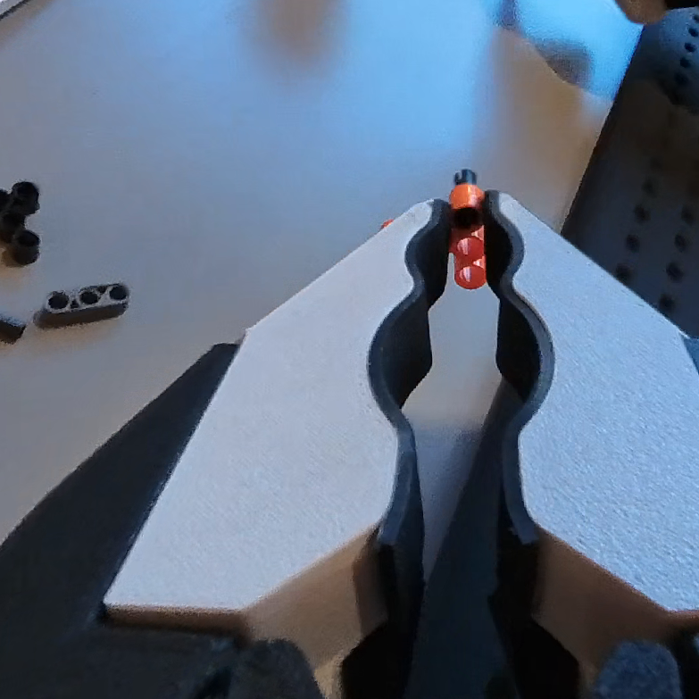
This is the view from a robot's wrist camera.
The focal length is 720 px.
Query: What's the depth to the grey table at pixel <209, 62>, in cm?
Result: About 29 cm from the camera.
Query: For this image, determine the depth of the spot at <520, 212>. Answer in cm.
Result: It's roughly 12 cm from the lens.
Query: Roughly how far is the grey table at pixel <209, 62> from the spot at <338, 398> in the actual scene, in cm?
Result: Just about 24 cm.
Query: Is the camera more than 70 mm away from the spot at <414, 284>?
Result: Yes.
